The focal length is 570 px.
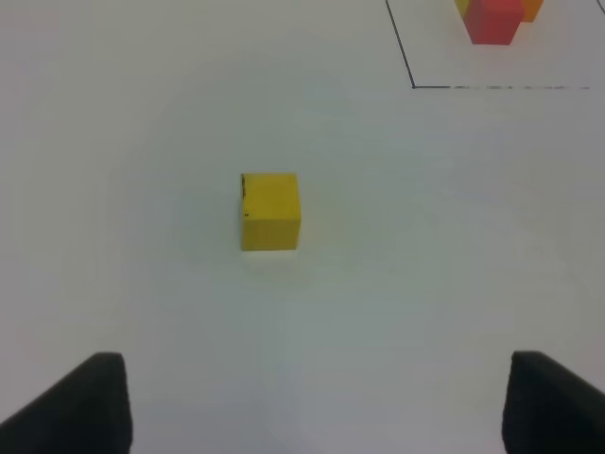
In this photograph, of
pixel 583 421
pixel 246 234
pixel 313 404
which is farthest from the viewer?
pixel 246 234

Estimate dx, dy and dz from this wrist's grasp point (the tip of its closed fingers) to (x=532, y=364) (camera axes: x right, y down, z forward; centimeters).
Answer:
(4.0, -0.4, -1.2)

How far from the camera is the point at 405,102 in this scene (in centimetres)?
49.7

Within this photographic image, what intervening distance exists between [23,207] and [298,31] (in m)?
0.29

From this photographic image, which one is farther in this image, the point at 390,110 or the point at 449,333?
the point at 390,110

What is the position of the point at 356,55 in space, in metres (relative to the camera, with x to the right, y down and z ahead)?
(0.045, -0.160, 0.527)

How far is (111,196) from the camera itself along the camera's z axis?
405 millimetres

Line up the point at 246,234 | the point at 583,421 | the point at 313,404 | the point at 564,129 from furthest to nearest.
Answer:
the point at 564,129, the point at 246,234, the point at 313,404, the point at 583,421

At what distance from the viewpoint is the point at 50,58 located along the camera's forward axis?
48.0cm

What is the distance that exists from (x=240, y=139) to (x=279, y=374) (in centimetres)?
19.4

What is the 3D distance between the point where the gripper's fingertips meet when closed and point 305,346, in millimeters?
235

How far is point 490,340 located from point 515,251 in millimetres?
79

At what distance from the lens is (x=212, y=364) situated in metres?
0.34

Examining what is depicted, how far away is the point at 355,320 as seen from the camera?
0.37 metres

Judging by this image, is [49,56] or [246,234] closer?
[246,234]

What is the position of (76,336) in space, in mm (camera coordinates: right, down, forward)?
(-137, 63, 343)

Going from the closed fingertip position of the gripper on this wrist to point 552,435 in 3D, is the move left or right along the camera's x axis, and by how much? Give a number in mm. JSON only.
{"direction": "right", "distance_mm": 40}

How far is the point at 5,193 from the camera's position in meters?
0.40

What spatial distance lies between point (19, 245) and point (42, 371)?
0.09 m

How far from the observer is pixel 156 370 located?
33.6cm

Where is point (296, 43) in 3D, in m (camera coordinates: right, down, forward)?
(-0.010, -0.171, 0.527)

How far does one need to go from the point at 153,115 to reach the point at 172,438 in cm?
25.2

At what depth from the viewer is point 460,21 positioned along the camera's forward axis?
574mm

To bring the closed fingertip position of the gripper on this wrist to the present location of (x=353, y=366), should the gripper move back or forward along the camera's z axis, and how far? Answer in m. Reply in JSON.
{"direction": "forward", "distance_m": 0.228}

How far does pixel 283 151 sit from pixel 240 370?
18.1 centimetres

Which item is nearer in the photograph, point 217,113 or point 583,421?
point 583,421

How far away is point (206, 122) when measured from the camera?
458 millimetres
